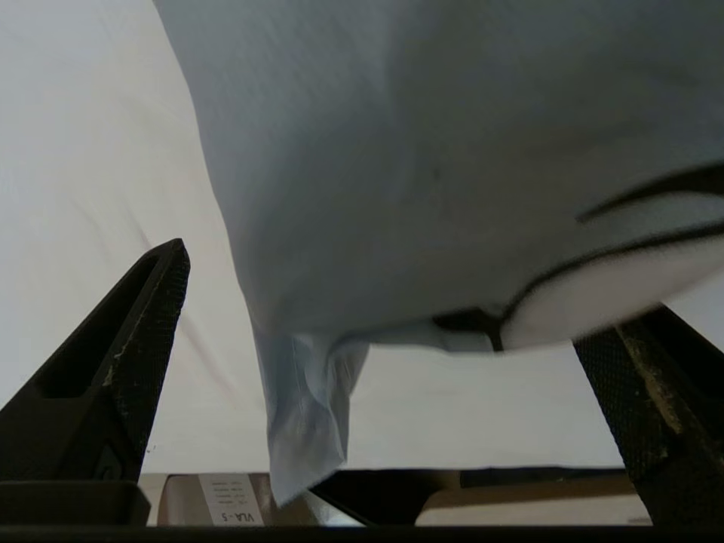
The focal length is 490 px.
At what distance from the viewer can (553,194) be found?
6.48 inches

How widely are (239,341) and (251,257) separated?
53mm

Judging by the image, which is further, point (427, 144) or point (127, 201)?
point (127, 201)

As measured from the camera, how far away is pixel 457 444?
224 millimetres

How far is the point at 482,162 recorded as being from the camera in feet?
0.57

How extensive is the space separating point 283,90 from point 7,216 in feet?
0.72

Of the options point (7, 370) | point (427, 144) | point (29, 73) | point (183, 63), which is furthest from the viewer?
point (7, 370)

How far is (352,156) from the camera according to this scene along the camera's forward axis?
18.9 cm

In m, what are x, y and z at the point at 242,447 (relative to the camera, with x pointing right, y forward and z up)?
(-0.067, 0.267, -0.098)

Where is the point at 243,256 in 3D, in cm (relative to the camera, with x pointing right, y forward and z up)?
(-5.5, 22.0, 0.6)

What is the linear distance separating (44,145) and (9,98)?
0.04 meters

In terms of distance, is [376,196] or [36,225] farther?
[36,225]

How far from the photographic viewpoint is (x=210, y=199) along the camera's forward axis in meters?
0.23

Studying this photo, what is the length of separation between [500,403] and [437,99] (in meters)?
0.13

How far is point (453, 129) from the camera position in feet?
0.56

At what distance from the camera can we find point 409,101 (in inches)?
6.93

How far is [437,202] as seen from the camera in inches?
7.06

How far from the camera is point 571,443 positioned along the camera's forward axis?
20.5 centimetres

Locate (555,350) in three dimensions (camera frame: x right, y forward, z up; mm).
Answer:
(76, 195, -31)

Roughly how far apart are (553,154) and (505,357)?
0.08 meters

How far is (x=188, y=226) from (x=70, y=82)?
0.353ft

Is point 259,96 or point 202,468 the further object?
point 202,468

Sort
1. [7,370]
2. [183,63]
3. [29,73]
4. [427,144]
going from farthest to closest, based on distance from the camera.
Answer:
[7,370]
[29,73]
[183,63]
[427,144]
